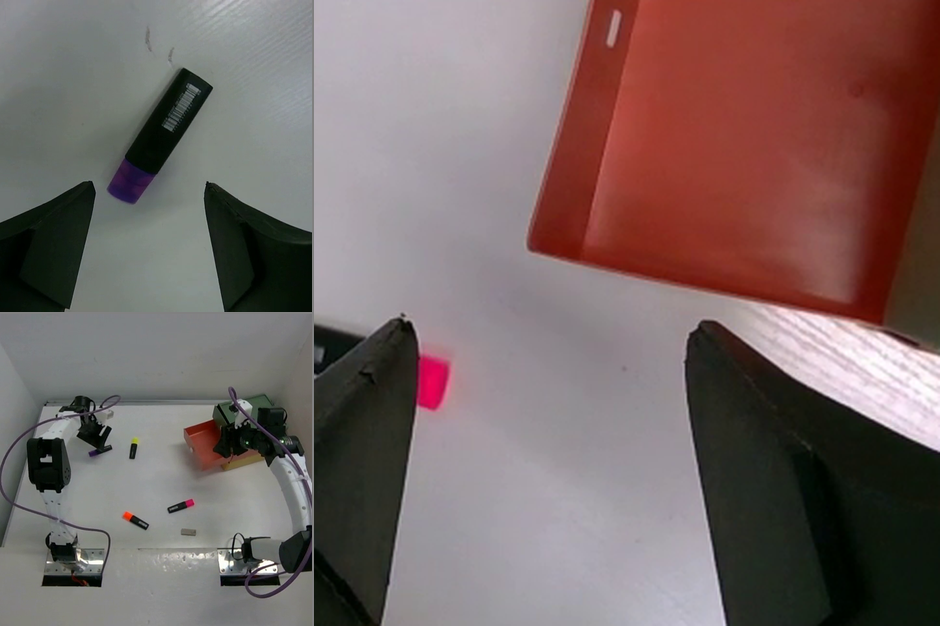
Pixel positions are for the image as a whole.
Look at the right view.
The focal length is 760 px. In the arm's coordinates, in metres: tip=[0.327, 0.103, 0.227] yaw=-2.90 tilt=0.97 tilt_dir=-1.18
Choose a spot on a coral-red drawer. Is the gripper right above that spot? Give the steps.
Coral-red drawer: at (767, 103)
Going straight down, the gripper lands at: (654, 314)
Gap right in the picture ≈ 0.053 m
Gap up in the picture ≈ 0.087 m
Picture right, in the arm's axes = (cos(yaw), sin(yaw)) = (cos(-2.90), sin(-2.90)) = (-0.971, -0.239)
Picture up, in the arm's axes = (-sin(yaw), cos(yaw)) = (0.239, -0.971)
Move = gap right * picture right + gap up * picture up = 0.053 * (-0.971, -0.239) + 0.087 * (0.239, -0.971) = (-0.031, -0.097) m
Target = tip + move = (0.327, 0.103) + (-0.031, -0.097) = (0.296, 0.006) m
Distance to move = sqrt((-0.031)^2 + (-0.097)^2) = 0.102 m
Lined up (within 0.02 m)? 0.102 >= 0.02, so no
